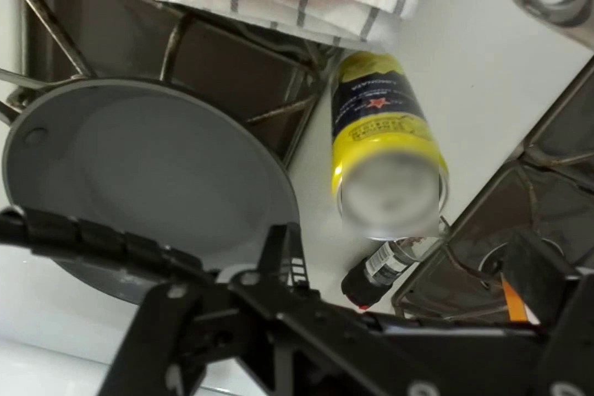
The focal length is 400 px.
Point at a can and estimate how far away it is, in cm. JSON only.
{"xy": [390, 166], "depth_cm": 19.0}
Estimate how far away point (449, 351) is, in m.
0.09
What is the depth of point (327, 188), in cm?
36.2
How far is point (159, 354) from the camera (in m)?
0.09
